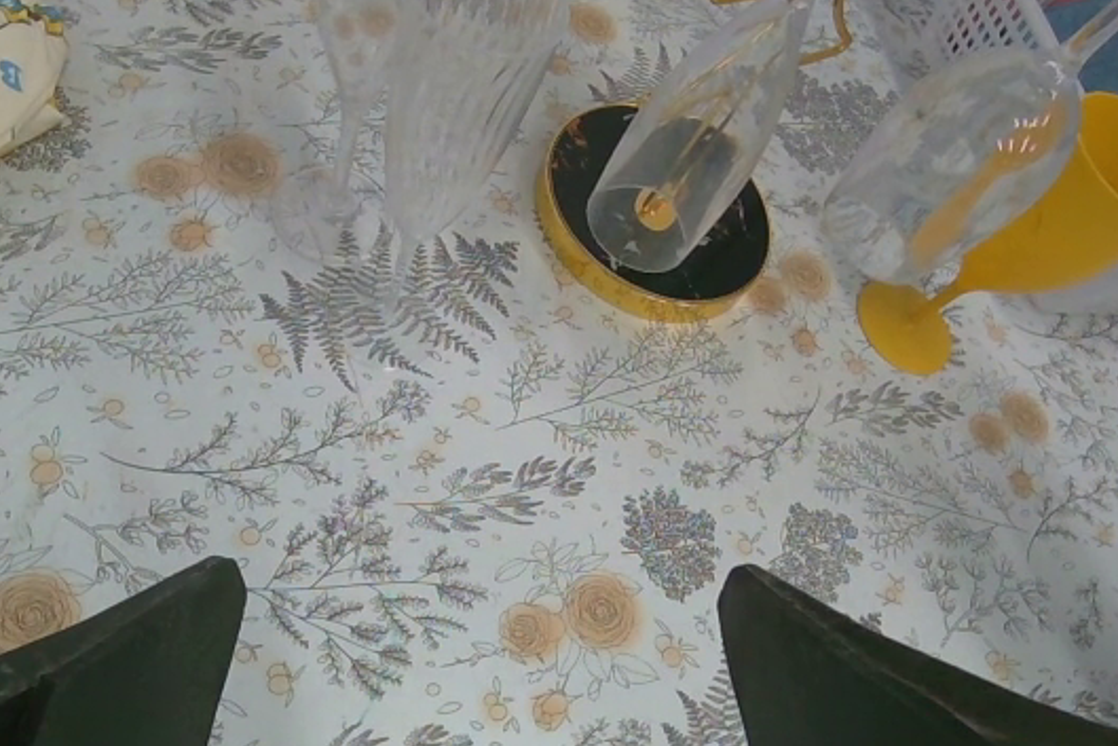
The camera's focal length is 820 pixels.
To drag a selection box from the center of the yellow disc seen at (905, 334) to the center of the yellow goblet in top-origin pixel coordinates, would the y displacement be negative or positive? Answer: negative
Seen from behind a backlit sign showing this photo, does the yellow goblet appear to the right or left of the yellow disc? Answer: left
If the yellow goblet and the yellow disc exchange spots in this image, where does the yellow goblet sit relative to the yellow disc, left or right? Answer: left
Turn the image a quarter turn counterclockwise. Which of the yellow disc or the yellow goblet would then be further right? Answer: the yellow disc
